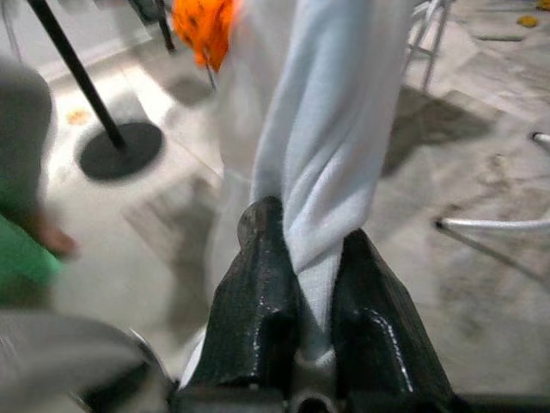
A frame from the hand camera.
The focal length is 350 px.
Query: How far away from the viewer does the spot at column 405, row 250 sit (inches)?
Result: 36.4 inches
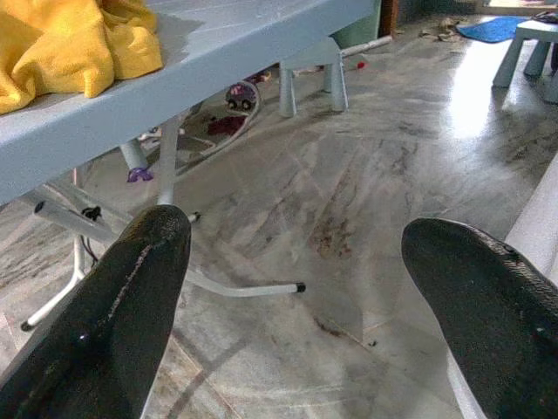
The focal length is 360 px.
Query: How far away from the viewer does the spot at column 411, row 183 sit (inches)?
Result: 51.1 inches
